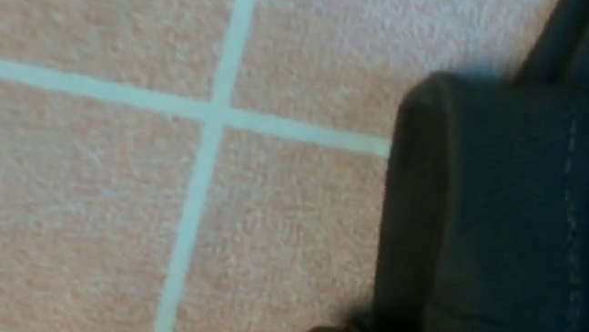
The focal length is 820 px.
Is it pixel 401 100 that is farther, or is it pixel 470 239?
pixel 401 100

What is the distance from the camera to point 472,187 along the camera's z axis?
106 millimetres

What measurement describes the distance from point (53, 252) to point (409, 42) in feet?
0.196

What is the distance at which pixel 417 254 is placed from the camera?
118 mm

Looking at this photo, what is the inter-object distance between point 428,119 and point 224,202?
1.23 inches

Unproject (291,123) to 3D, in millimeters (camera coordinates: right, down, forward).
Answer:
(0, -6, 120)

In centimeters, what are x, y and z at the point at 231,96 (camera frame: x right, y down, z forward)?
(-0.9, -1.0, 11.8)

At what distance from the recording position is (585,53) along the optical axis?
122mm

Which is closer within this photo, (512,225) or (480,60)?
(512,225)

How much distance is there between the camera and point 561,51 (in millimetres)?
124

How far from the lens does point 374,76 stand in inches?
4.80

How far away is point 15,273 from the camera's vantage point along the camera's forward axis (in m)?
0.116

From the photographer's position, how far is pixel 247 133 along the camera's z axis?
0.119m

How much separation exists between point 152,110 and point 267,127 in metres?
0.017

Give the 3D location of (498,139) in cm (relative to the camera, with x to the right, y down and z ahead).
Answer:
(2.6, -0.3, 11.0)

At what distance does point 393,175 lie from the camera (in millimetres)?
124

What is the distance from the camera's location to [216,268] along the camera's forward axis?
0.403 feet

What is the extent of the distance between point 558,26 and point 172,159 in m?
0.058

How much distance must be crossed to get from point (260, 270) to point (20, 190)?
3.8cm

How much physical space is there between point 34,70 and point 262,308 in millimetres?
49
